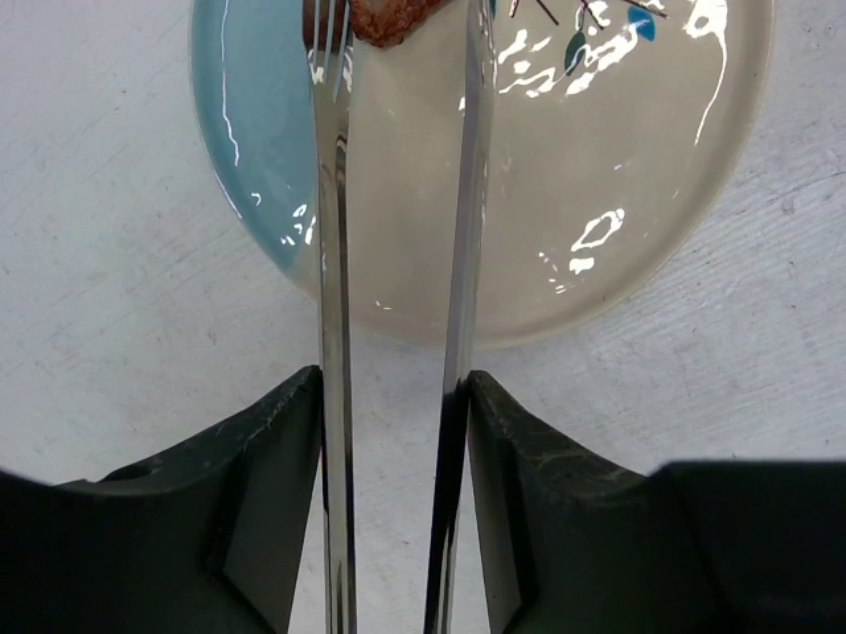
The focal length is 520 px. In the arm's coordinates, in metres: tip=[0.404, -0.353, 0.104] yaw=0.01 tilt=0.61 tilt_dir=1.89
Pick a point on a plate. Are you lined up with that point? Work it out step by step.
Plate: at (624, 119)
Spot straight below the gripper: (440, 305)
Gap right in the image ~ 0.067 m
Gap up in the image ~ 0.074 m
Image right, in the arm's axes = (cos(yaw), sin(yaw)) = (cos(0.01), sin(0.01)) = (1.000, 0.010)
Image up, in the arm's axes = (-sin(yaw), cos(yaw)) = (-0.010, 1.000)
Move = gap right * image right + gap up * image up = 0.067 * (1.000, 0.010) + 0.074 * (-0.010, 1.000) = (0.066, 0.075) m
Target = tip + move = (0.404, -0.353) + (0.066, 0.075) = (0.470, -0.278) m
Length of the move = sqrt(0.066**2 + 0.075**2) = 0.100 m
Lined up (within 0.02 m)? 0.100 >= 0.02, so no
